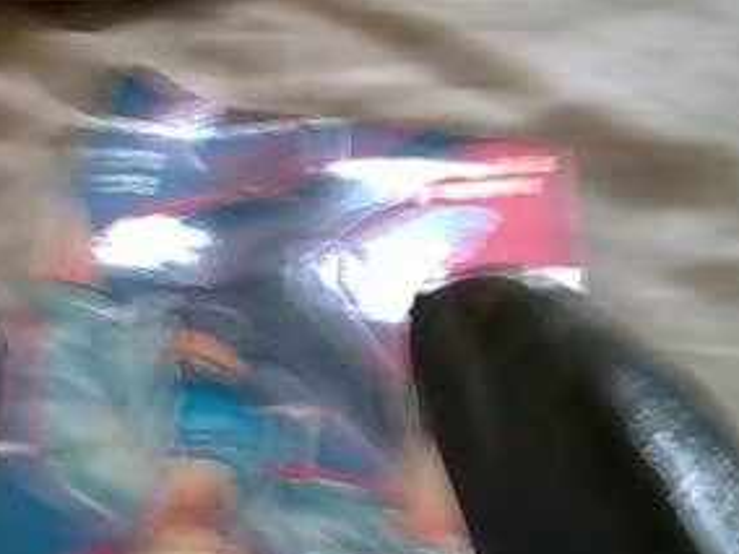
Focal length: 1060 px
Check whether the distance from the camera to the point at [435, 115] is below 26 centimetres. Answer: no
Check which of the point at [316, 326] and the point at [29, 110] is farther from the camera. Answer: the point at [29, 110]
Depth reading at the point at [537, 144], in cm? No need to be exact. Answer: 37 centimetres
